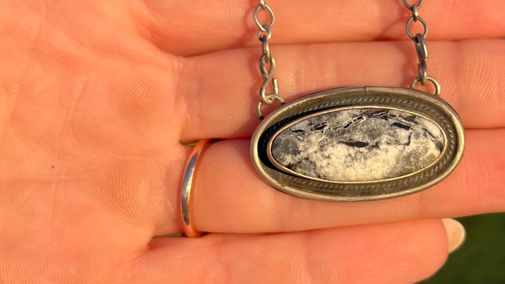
<question>Estimate the distance between the camera and the black and white stone near x=358, y=145. A rough figure will do. Reply in plain English.</question>
<answer>Its depth is about 193 millimetres.</answer>
<question>how long is the black and white stone near x=358, y=145
A rough figure will do. Reply in plain English.</question>
<answer>Approximately 33 millimetres.</answer>
<question>depth of the oval pendant near x=358, y=144
A rough figure will do. Reply in plain English.</question>
<answer>I'd estimate 193 millimetres.</answer>
